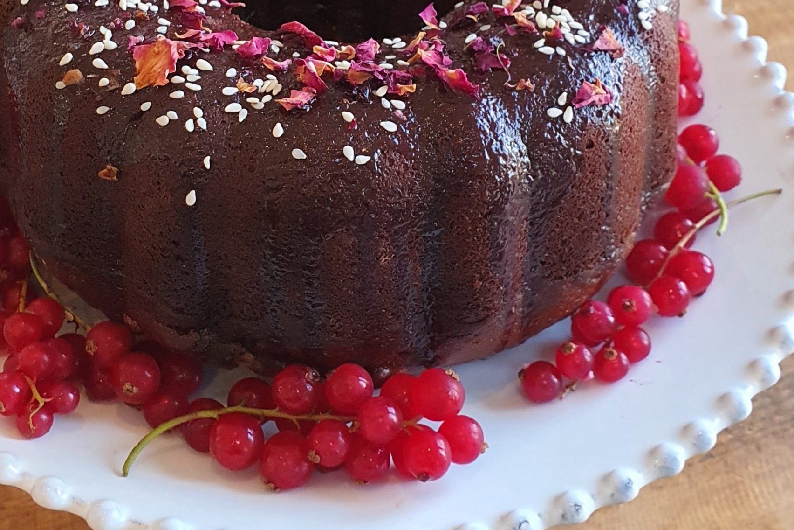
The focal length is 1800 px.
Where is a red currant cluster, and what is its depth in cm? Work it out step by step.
Pixel: (651, 258)
Edge pixels: (547, 401), (701, 65)
Apparent span = sqrt((701 - 547)^2 + (401 - 65)^2) = 370 px
Actual span: about 12.2 cm
Distance = focal length * actual span / apparent span = 1800 * 12.2 / 370 = 59.4 cm
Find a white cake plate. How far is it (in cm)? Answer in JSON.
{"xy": [331, 506], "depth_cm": 54.1}
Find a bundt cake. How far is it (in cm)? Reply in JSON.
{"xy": [323, 67], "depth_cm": 57.0}
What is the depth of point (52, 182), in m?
0.586
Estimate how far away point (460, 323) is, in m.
0.582
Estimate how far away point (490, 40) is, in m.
0.583
